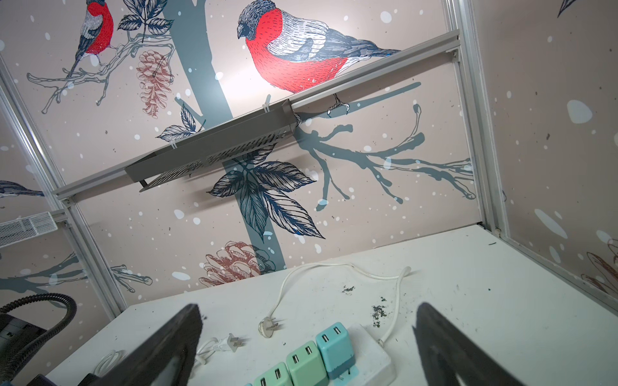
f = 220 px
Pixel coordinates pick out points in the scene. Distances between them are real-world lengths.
Could you work out the distance between point [332, 254] and point [552, 322]? Reply in plain English. -> The segment joining point [332, 254] and point [552, 322] has a length of 43.9 centimeters.
Estimate depth: point [337, 179]. Reply in plain English. -> The distance between the lens and point [337, 179] is 60.8 centimeters.
Which has the larger depth value, point [434, 184] or point [510, 173]? Reply in plain English. -> For point [434, 184] versus point [510, 173], the deeper object is point [434, 184].
How far do you reckon point [337, 179] is from point [434, 184]? Reply in plain English. -> The actual distance between point [337, 179] and point [434, 184] is close to 25.3 centimeters.
What's the straight distance from point [510, 173] over to point [178, 123]? Reply in plain English. -> The distance from point [510, 173] to point [178, 123] is 84.6 centimeters.
